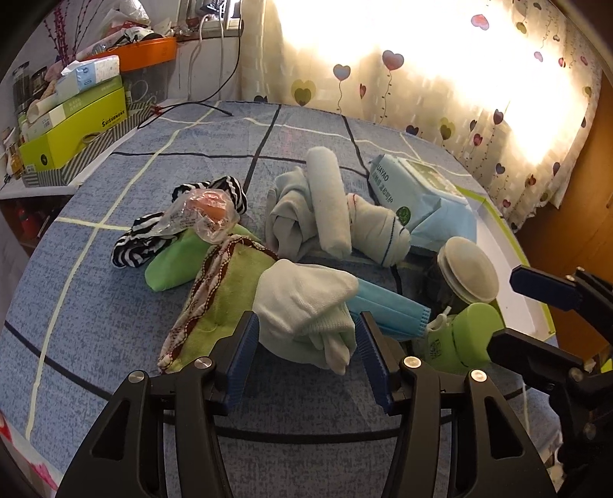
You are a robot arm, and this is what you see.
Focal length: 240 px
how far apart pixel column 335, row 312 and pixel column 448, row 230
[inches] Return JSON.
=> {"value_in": 6.4}
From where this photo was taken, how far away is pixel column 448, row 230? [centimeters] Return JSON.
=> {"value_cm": 20.6}
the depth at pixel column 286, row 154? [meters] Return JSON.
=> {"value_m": 0.324}
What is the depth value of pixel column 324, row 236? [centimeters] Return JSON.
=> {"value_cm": 17.6}
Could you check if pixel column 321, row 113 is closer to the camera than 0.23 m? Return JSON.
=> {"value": false}
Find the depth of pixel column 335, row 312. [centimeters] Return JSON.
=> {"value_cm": 12.6}
